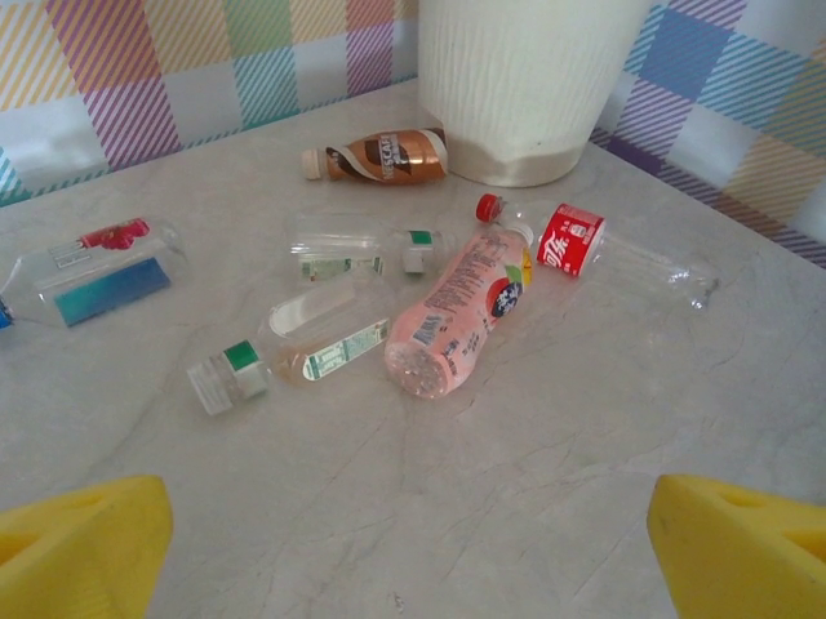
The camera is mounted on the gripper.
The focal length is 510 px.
(1) From the fingertips, how far forward (along the gripper axis) is the pink bottle at x=436, y=338, in centimeters? Spell it out.
Solution: twenty-six centimetres
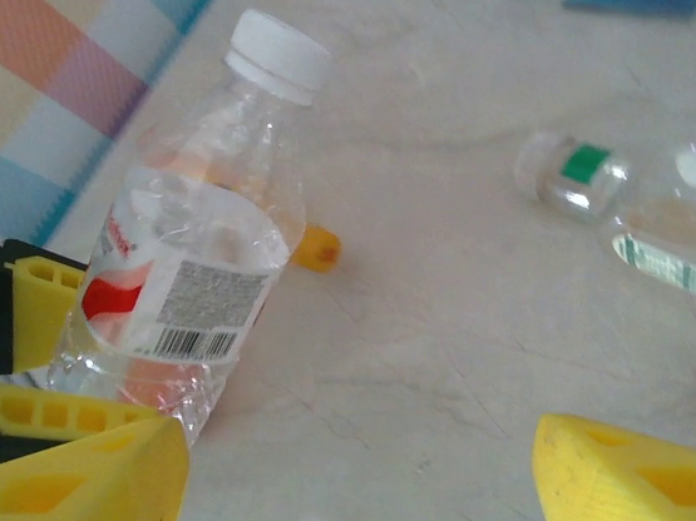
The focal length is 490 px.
(2) From the fingertips, how far forward (along the gripper axis) is the bottle at x=201, y=234, in centimeters? Spell it out.
Solution: eight centimetres
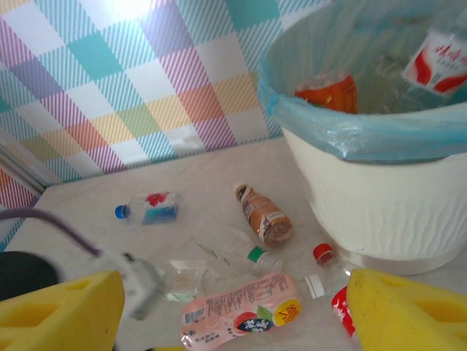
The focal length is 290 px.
(3) From the fingertips, how far forward (along the gripper axis) is the cap at x=323, y=248, in centimeters? Spell it out.
Solution: twenty-seven centimetres
